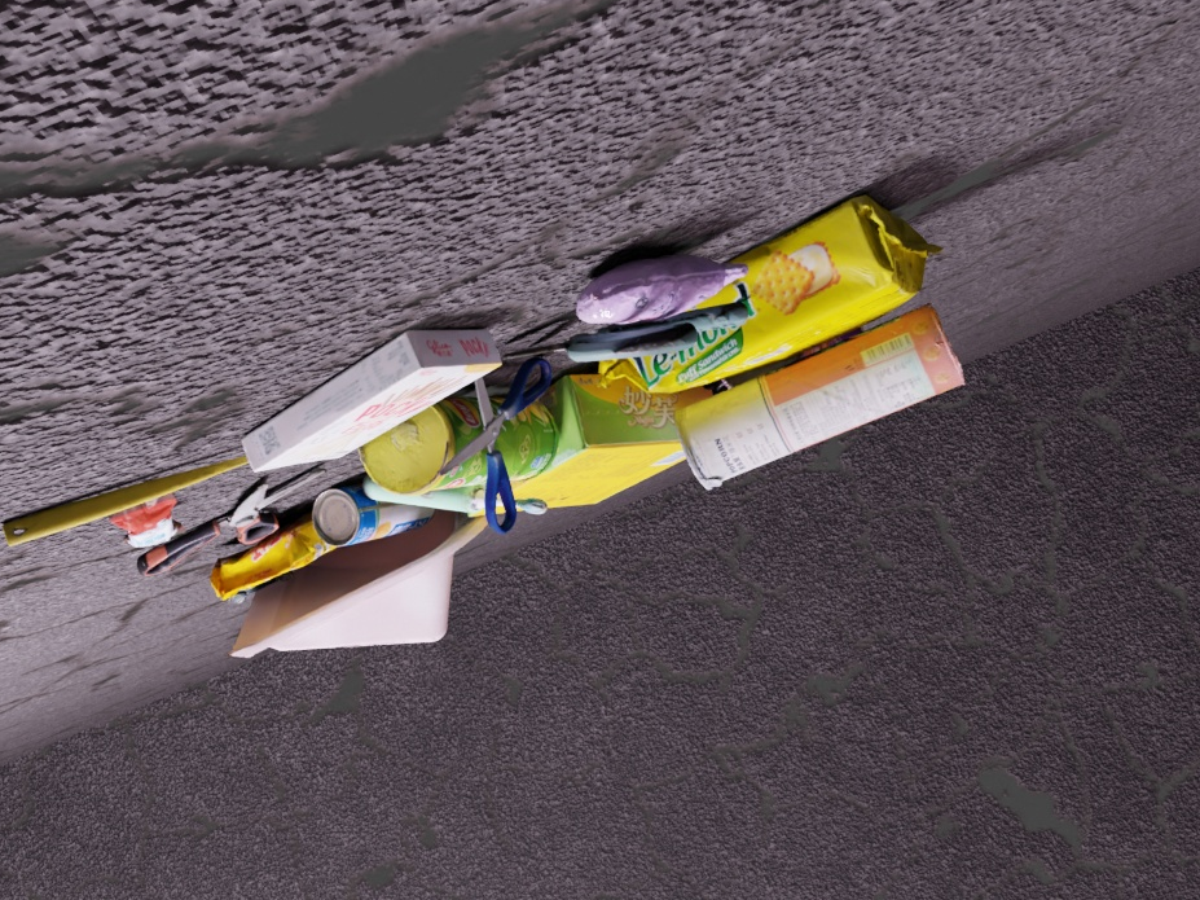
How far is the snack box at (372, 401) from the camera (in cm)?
75.2
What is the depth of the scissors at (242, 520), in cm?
100.9
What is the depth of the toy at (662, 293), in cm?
74.0
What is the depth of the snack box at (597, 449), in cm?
109.0
